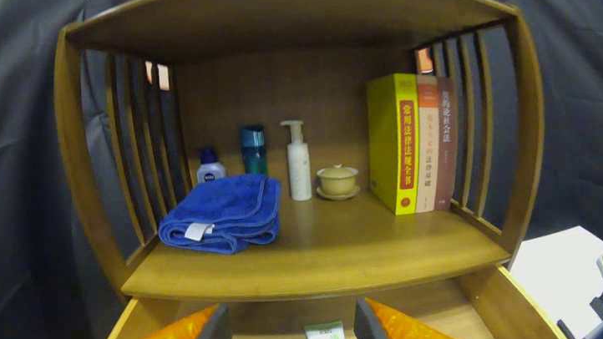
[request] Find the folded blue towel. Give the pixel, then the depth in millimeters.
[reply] 225,210, 390 mm
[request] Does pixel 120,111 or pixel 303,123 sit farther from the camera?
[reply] pixel 303,123
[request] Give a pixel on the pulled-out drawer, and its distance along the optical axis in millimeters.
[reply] 502,311, 249 mm
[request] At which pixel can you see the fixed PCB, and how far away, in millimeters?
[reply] not visible
